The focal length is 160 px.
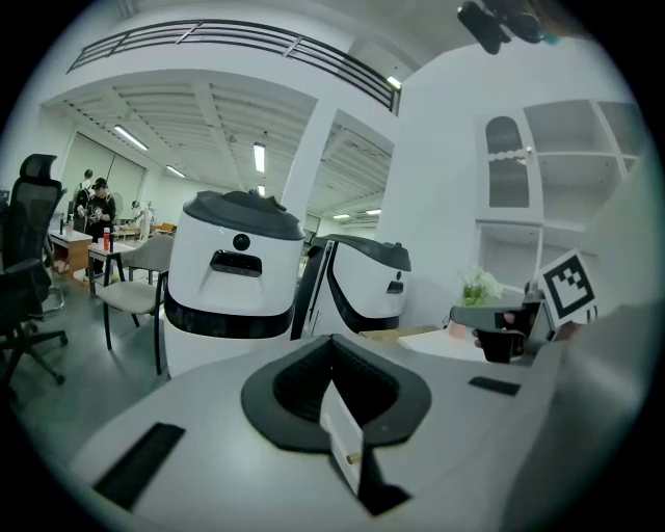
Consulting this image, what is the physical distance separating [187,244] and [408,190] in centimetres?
155.0

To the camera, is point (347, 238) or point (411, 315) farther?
point (411, 315)

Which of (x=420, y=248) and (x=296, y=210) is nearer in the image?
(x=420, y=248)

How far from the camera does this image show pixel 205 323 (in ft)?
1.390

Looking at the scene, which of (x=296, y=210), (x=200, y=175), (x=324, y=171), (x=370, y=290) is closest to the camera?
(x=370, y=290)

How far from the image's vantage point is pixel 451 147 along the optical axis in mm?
852

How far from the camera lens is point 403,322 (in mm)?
1040

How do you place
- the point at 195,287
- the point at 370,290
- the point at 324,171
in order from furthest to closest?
1. the point at 324,171
2. the point at 370,290
3. the point at 195,287

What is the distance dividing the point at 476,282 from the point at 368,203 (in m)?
3.818

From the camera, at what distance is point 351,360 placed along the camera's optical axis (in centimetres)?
8.5

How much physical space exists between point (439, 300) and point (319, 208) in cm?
421.4

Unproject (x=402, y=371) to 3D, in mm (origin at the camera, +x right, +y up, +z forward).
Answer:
(34, -52, 62)

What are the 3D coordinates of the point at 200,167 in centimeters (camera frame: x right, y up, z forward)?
(-344.0, 250.1, 301.2)

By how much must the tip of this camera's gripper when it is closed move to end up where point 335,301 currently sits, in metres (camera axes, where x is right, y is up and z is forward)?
(0.013, -0.152, 0.696)

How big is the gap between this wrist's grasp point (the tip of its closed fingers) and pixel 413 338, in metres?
0.459

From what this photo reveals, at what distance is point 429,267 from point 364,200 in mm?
3432

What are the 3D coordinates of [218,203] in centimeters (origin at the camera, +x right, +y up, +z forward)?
(-35.1, 18.7, 41.2)

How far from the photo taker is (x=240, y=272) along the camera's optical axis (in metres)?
0.481

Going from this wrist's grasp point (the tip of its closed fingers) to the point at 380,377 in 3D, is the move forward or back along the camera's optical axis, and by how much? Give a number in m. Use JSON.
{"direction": "back", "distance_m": 0.046}

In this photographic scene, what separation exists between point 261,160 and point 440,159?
265.4 cm

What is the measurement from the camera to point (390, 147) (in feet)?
5.149

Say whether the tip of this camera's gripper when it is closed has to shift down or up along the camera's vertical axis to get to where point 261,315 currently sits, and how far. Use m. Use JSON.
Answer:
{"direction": "down", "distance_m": 0.136}

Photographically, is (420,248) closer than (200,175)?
Yes

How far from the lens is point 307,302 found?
98.7cm

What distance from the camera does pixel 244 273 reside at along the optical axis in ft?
1.600

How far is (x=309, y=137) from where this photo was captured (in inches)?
44.75

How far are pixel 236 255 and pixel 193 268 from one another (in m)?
0.146
